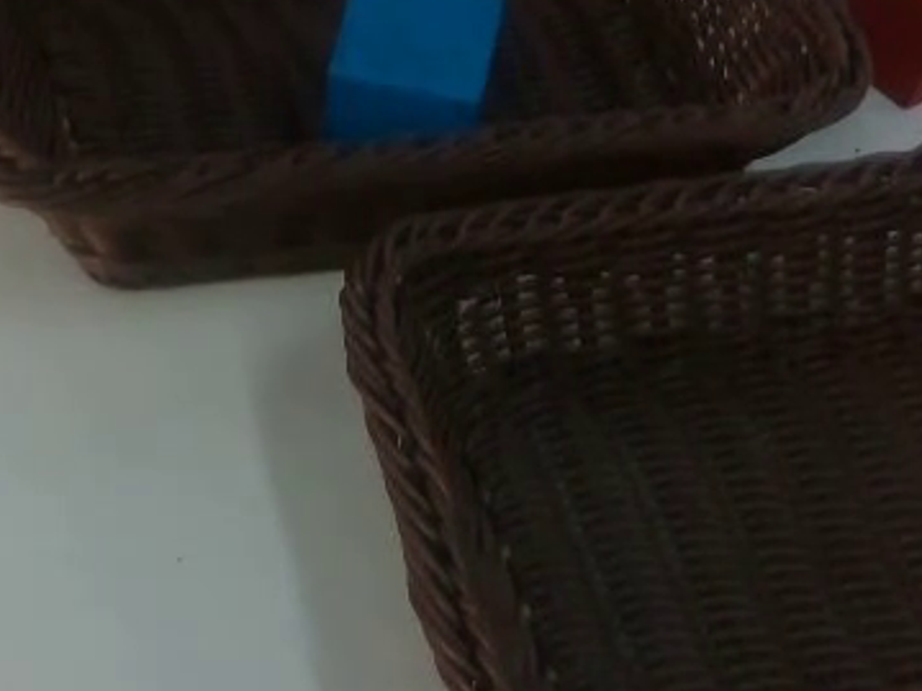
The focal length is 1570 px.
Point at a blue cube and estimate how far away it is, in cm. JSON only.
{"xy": [419, 34], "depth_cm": 50.1}
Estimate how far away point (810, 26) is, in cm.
51.9
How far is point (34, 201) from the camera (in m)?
0.461
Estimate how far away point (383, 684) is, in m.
0.448
